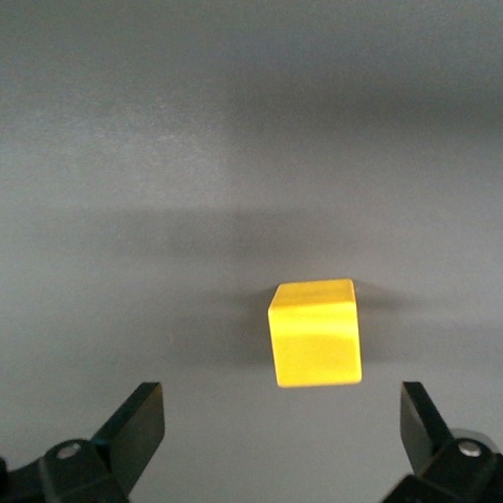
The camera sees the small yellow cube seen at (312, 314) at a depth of 22.6 centimetres.
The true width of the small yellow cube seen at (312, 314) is 4.8 centimetres.
